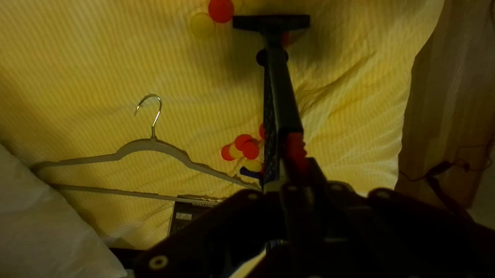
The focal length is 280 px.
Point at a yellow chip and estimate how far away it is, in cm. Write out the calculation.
Position in the image: (202, 23)
Edges: (190, 25), (215, 25)
Apparent size = 215 - 190 = 25 px
Real size ≈ 3.2 cm
Distance = focal length · real size / apparent size = 280 · 3.2 / 25 = 35.8 cm
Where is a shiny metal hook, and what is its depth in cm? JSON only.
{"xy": [150, 95], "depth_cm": 41.2}
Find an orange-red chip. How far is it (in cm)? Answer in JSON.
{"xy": [226, 155], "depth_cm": 49.5}
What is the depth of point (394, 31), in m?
0.367
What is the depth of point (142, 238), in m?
0.626
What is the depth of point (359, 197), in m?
0.125
